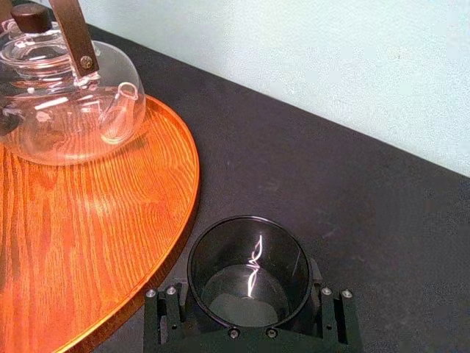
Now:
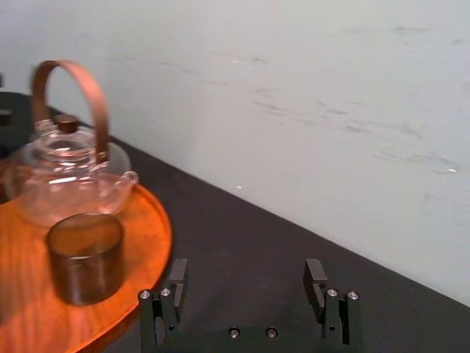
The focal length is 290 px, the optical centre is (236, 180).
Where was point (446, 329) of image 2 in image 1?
out of view
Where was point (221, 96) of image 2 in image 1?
out of view
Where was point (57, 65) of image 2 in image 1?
out of view
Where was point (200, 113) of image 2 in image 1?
out of view
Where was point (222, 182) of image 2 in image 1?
[269, 87]
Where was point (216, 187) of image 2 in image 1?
[261, 95]
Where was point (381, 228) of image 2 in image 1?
out of view
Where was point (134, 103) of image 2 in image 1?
out of view
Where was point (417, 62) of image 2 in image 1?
out of view
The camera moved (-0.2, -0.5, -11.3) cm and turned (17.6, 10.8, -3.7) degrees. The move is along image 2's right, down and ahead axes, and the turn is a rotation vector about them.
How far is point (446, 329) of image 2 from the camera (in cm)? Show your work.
Match in image 1: out of view, so can't triangulate
Depth by eye ≈ 31.9 cm
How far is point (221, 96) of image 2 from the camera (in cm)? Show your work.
Match in image 1: out of view, so can't triangulate
Depth by eye ≈ 45.7 cm
